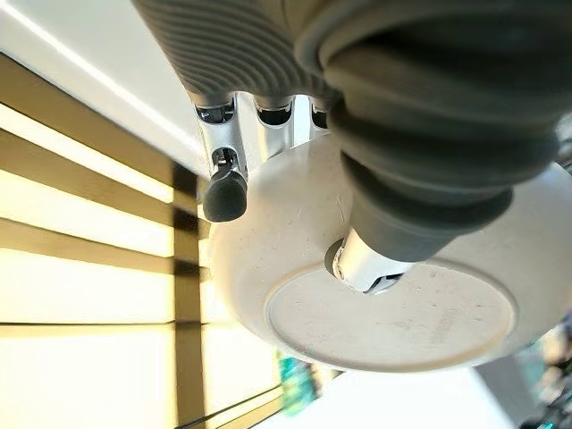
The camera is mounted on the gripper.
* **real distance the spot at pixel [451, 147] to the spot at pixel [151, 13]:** 0.07 m
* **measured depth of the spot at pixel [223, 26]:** 0.06 m
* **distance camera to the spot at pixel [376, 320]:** 0.17 m
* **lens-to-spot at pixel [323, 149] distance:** 0.11 m
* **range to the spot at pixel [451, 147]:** 0.05 m
